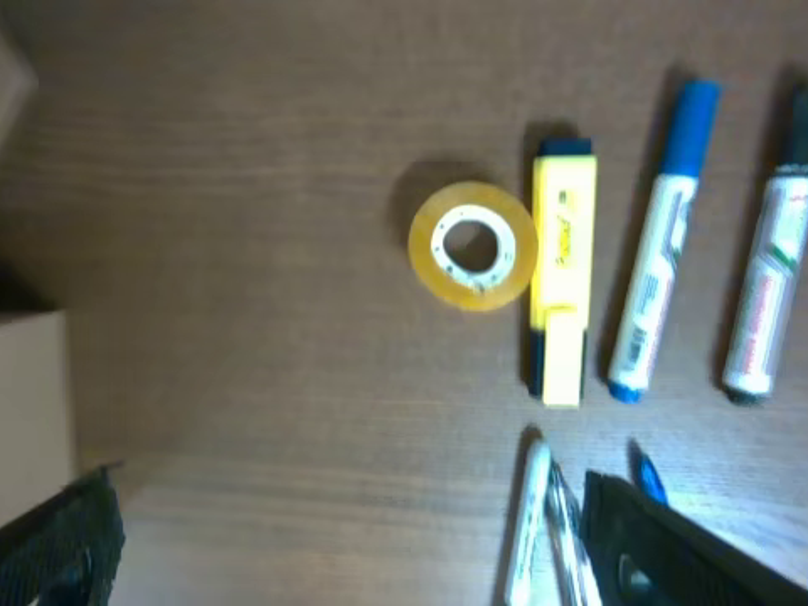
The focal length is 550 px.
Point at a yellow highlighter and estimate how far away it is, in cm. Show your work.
Position in the image: (566, 162)
Opposite edges: (558, 406), (566, 140)
Span in the image = √((566 - 558)² + (406 - 140)²) = 266 px
True span ≈ 11.7 cm
Depth = focal length · true span / span in the image = 550 · 11.7 / 266 = 24.2 cm
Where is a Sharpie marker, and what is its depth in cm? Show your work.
Position in the image: (696, 106)
Opposite edges: (622, 401), (702, 81)
Span in the image = √((702 - 622)² + (401 - 81)²) = 330 px
True span ≈ 14.0 cm
Depth = focal length · true span / span in the image = 550 · 14.0 / 330 = 23.3 cm
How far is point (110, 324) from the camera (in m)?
0.28
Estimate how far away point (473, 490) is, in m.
0.27
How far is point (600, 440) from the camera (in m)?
0.26
